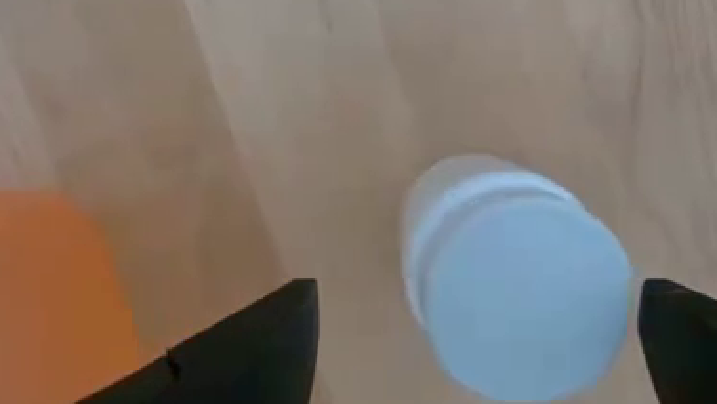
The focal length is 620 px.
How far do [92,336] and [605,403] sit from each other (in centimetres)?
13.9

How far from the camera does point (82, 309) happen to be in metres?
0.167

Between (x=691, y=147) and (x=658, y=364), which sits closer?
(x=658, y=364)

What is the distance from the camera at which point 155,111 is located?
0.158 meters

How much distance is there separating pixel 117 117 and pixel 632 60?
0.426ft

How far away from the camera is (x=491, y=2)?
0.149m

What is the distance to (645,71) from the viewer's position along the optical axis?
0.150 metres

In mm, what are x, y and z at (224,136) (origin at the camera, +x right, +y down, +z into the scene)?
(-33, -17, 158)

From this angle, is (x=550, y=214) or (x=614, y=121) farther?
(x=614, y=121)

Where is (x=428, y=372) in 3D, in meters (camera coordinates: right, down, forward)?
(0.019, 0.046, 0.165)

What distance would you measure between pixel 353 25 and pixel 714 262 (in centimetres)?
11.3

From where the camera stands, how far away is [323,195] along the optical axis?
0.159 metres

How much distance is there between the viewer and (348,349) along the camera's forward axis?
16.6cm

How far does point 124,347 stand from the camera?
6.63 inches

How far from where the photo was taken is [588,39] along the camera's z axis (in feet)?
0.490

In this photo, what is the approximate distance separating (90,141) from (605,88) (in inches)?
5.13

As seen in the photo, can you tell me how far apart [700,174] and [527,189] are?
0.085 metres

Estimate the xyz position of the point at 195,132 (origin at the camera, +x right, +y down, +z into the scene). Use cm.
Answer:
(-4.0, -1.7, 15.9)

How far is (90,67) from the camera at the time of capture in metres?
0.157

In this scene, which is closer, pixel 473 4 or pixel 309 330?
pixel 309 330
